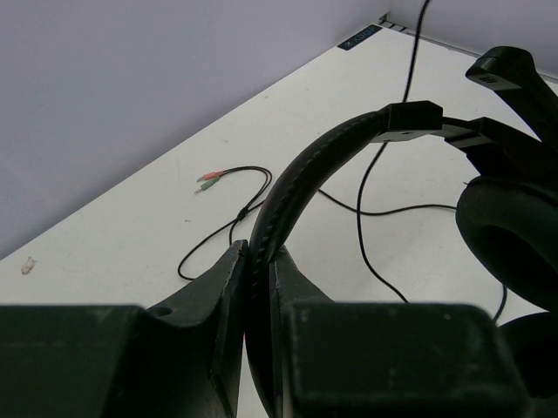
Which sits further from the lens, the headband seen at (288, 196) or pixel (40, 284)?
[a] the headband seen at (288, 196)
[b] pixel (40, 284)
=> [b] pixel (40, 284)
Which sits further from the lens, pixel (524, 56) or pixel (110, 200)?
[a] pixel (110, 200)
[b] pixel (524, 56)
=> [a] pixel (110, 200)
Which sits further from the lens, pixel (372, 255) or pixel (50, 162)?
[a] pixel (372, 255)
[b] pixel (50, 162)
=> [b] pixel (50, 162)
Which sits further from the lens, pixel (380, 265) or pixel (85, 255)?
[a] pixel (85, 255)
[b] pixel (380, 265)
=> [a] pixel (85, 255)
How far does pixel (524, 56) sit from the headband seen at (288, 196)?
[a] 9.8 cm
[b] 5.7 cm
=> [a] 9.8 cm
